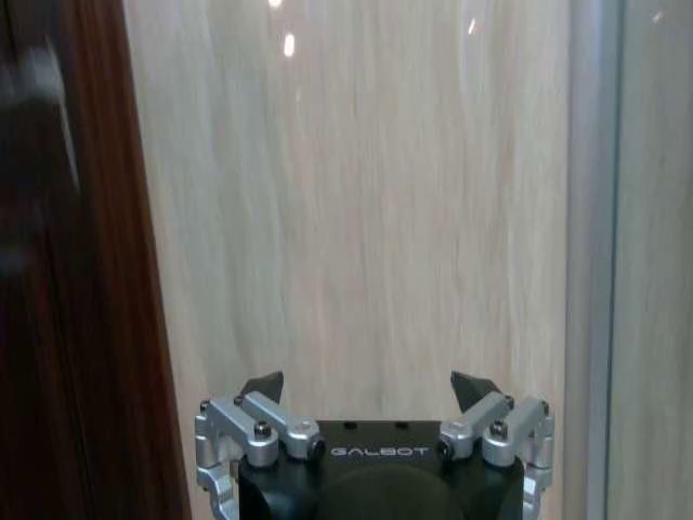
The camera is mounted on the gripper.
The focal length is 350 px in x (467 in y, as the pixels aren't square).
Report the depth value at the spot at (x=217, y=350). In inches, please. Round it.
15 inches
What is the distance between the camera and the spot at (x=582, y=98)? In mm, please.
319 millimeters
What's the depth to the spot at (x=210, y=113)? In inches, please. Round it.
14 inches
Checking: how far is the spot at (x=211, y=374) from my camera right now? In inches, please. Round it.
15 inches
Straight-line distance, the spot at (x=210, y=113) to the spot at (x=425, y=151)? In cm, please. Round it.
22 centimeters
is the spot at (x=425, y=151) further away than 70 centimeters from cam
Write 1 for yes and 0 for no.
0
